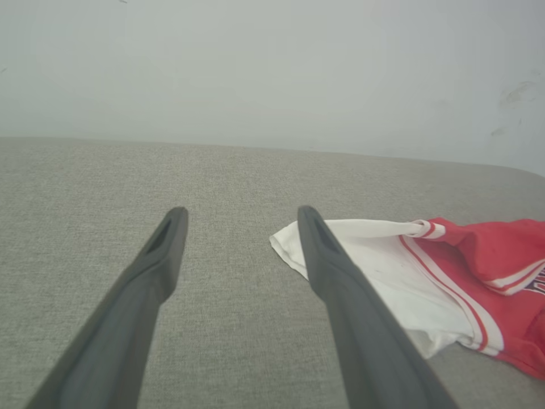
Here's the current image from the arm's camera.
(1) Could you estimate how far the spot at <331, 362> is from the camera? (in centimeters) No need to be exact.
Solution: 17
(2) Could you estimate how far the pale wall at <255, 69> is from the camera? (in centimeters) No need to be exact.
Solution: 49
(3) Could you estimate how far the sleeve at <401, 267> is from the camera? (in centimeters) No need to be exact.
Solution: 23
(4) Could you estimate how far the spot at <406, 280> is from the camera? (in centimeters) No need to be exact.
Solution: 22
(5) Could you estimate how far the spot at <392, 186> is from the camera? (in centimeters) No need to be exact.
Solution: 37
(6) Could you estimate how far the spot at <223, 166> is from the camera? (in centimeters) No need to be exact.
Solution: 34
